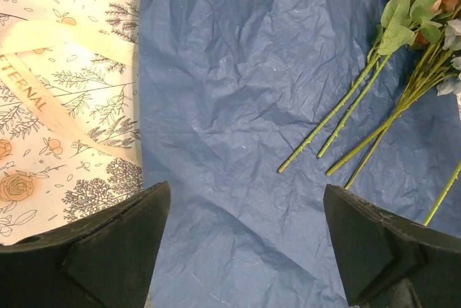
Is the cream ribbon near column 38, row 96 still farther away than 0.2 m along the line the tool tip is pointing? Answer yes or no. No.
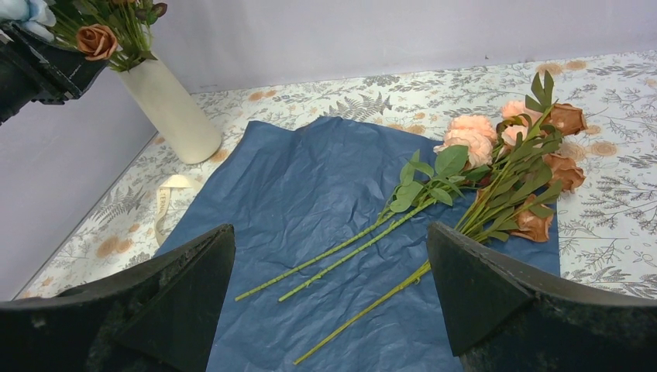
Is the loose flowers near column 496, row 155 still farther away than 0.37 m along the line the tool tip is pointing? Answer yes or no. No.
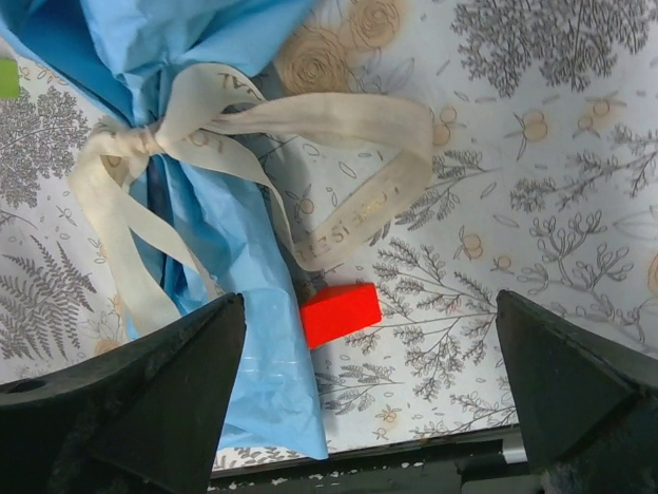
Is the cream ribbon near column 132, row 146 still farther away than 0.11 m along the line the tool tip is pointing? Answer yes or no. No.
